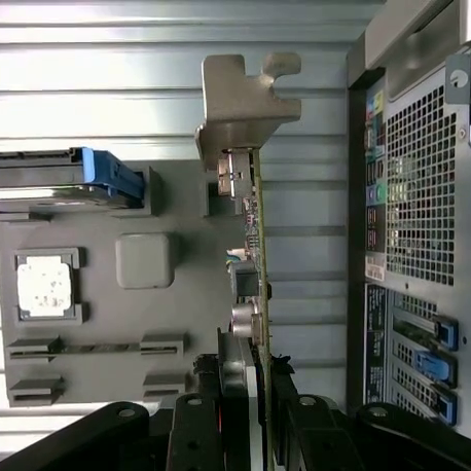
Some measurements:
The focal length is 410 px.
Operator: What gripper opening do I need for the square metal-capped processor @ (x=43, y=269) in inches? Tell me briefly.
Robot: 1.9 inches wide.
